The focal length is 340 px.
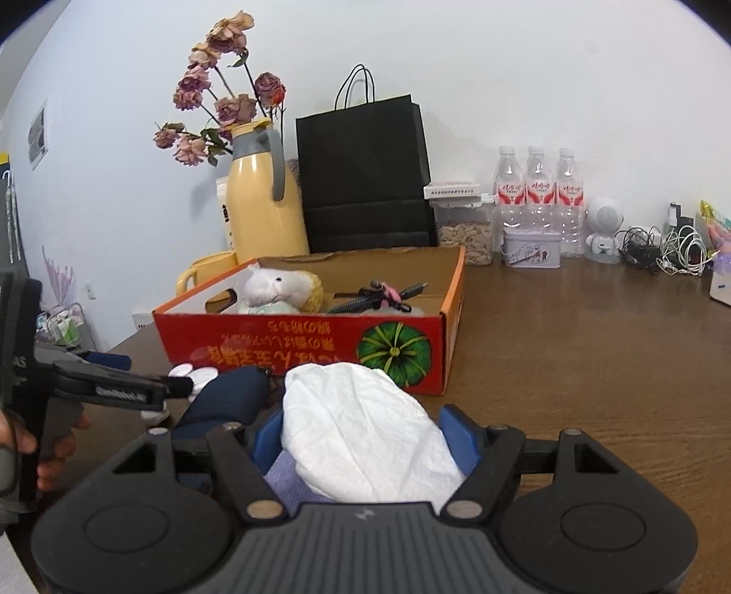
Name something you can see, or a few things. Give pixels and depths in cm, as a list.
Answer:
- red box [293,338]: 27.9 cm
- white crumpled cloth [366,434]: 12.0 cm
- brown table [571,347]: 29.6 cm

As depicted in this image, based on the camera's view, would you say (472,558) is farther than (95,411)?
No

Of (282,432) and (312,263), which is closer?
(282,432)

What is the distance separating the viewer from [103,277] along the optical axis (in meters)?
1.17

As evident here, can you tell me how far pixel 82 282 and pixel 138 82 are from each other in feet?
3.41

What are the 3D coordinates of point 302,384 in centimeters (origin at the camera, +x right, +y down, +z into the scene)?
(-2.6, 2.3, 13.8)

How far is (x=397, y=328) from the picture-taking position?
243mm

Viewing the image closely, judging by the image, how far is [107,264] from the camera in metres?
1.13

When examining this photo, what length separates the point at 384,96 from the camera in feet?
1.99

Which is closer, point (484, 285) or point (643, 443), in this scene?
point (643, 443)

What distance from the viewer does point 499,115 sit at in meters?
0.56

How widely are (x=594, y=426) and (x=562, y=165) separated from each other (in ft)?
1.85

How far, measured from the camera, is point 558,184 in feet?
1.77

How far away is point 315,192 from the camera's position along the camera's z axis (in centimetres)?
64.4

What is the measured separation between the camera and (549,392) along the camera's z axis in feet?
0.80

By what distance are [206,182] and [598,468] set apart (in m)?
1.03

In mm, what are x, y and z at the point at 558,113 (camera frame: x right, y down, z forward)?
(392, -442, 506)

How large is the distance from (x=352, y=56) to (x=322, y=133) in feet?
0.75
